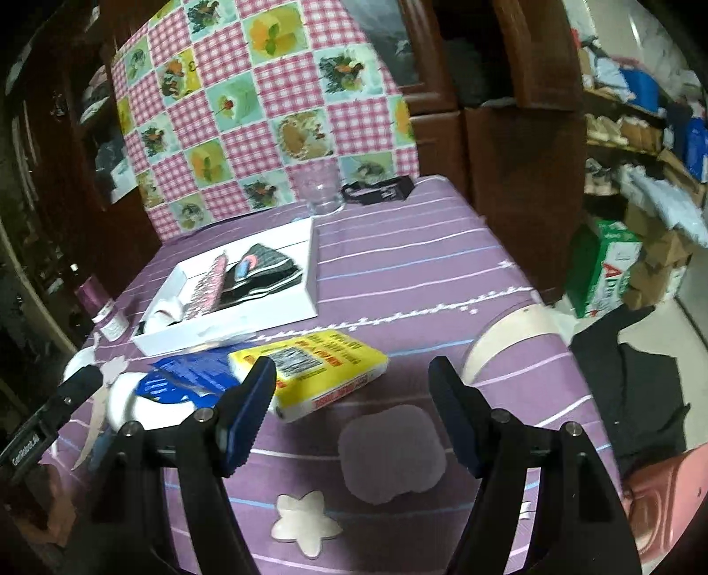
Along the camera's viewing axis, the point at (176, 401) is 14.9 centimeters out.
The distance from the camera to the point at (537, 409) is 14.6 centimeters.
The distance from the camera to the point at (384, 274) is 31.4 centimeters.
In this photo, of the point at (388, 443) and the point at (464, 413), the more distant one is the point at (388, 443).
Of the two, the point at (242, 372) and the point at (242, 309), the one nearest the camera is the point at (242, 372).
